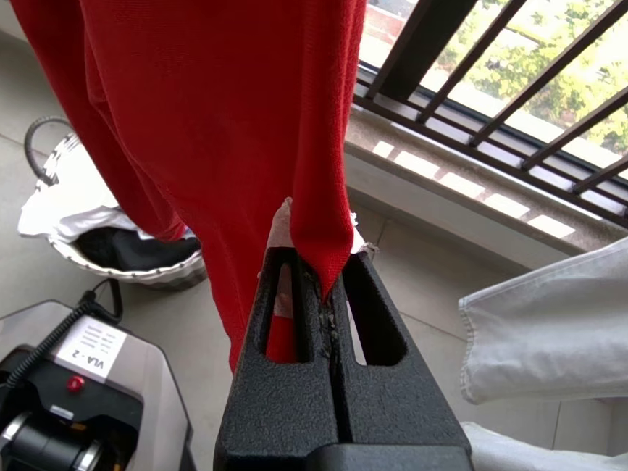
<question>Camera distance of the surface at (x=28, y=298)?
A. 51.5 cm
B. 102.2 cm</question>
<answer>B</answer>
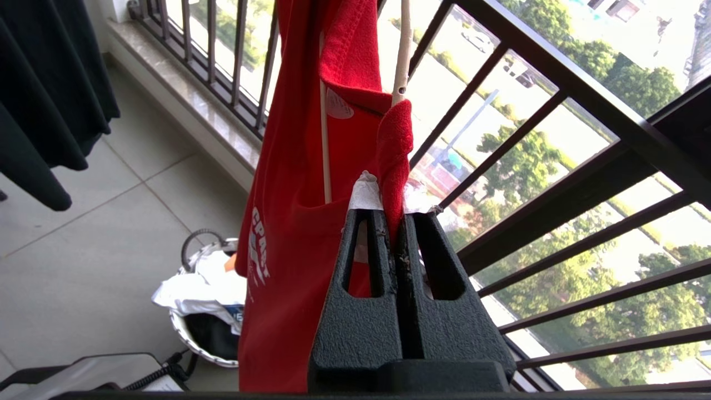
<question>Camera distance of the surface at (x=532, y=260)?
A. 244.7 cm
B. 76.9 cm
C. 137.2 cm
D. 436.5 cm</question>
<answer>B</answer>
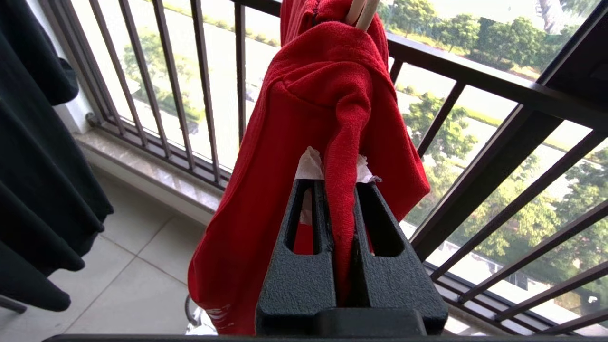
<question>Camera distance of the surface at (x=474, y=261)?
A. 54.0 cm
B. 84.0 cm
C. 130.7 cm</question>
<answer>B</answer>
